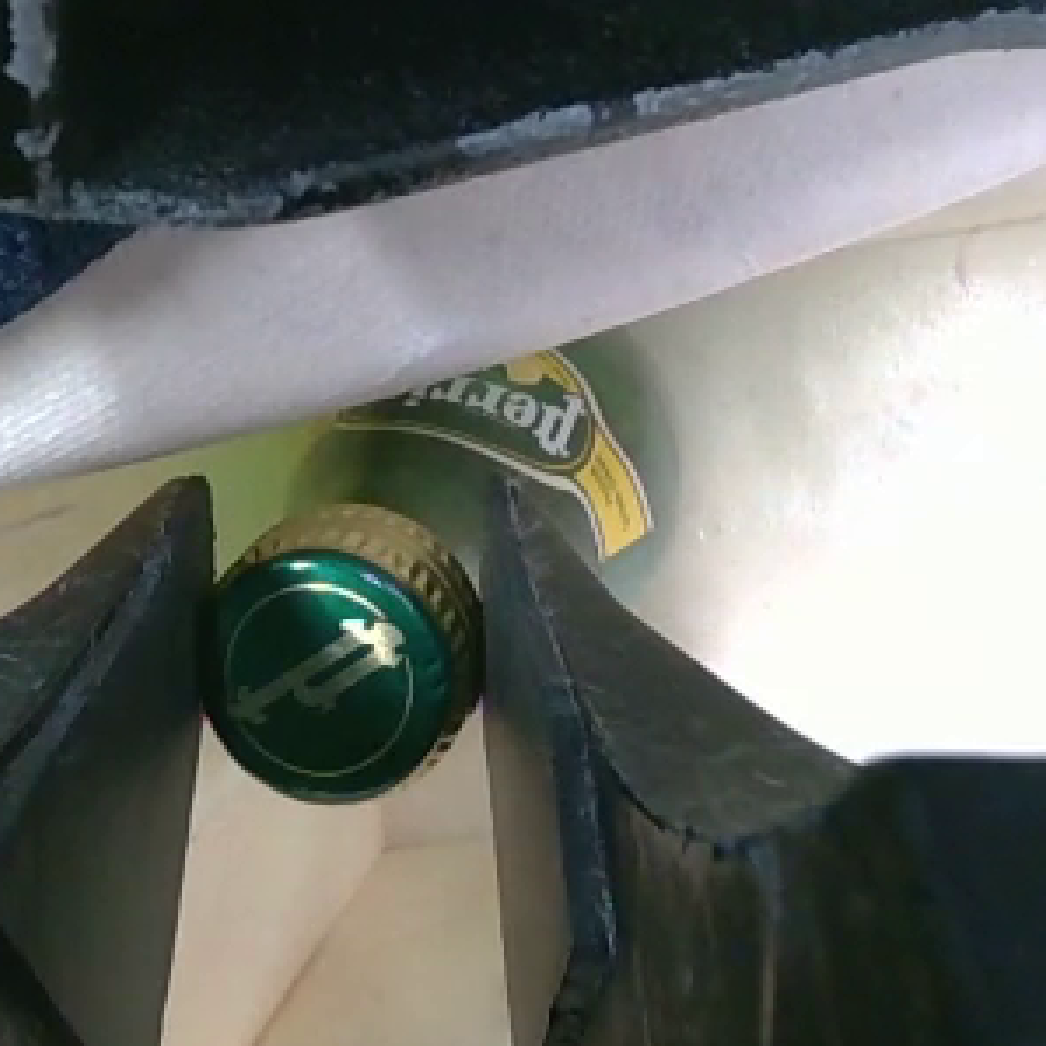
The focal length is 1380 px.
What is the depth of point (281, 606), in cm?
13.2
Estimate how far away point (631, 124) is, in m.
0.066
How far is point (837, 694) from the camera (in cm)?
30.0
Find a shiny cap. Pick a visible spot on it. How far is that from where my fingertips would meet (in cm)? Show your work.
Where the fingertips would meet: pixel (345, 512), depth ≈ 14.9 cm
Shiny cap: pixel (348, 620), depth ≈ 13.1 cm
Forward = object depth - fingertip depth = 13.1 - 14.9 = -1.8 cm
Right of the fingertips ≈ 0.1 cm
Down from the fingertips ≈ 0.8 cm
Distance = sqrt(forward^2 + right^2 + down^2) = sqrt((-1.8)^2 + 0.1^2 + 0.8^2) = 2.0 cm
